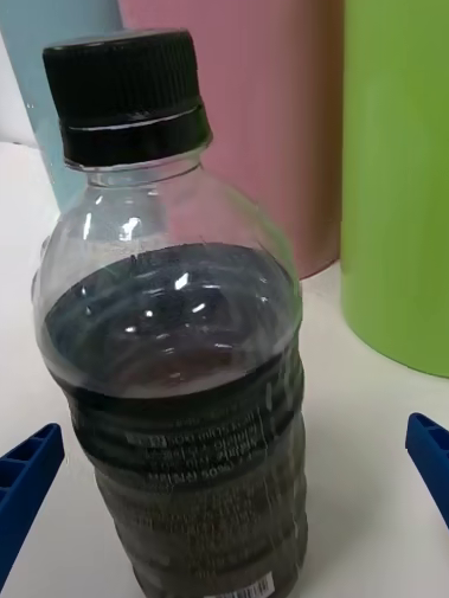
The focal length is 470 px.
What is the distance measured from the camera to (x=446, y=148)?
0.650 ft

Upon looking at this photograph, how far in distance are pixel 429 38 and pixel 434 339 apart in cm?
14.5

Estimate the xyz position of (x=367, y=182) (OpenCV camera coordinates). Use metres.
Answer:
(0.074, -0.060, 0.238)

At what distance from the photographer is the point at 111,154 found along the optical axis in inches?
3.60

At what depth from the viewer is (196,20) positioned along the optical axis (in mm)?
256

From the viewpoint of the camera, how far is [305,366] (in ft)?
0.911

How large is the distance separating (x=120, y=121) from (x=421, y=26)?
0.155 meters

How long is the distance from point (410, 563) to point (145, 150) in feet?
0.591

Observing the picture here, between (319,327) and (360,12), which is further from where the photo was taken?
(319,327)

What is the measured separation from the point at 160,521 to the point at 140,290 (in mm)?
67

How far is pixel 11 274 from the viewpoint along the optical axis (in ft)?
1.372

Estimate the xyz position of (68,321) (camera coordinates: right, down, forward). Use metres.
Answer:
(-0.034, 0.005, 0.101)

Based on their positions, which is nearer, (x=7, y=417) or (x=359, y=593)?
(x=359, y=593)

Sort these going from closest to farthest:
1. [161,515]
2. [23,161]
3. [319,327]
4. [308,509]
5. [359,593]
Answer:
[161,515] → [359,593] → [308,509] → [319,327] → [23,161]

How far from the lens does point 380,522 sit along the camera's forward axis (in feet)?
0.631

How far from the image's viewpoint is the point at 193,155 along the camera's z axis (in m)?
0.099

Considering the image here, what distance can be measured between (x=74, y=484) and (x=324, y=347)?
0.162 m

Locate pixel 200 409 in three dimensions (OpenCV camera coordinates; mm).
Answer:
(-5, 24, 103)

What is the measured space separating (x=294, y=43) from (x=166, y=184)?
21.5cm

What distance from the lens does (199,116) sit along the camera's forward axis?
0.320ft

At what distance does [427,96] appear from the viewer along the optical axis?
0.633ft

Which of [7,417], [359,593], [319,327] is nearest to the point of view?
[359,593]
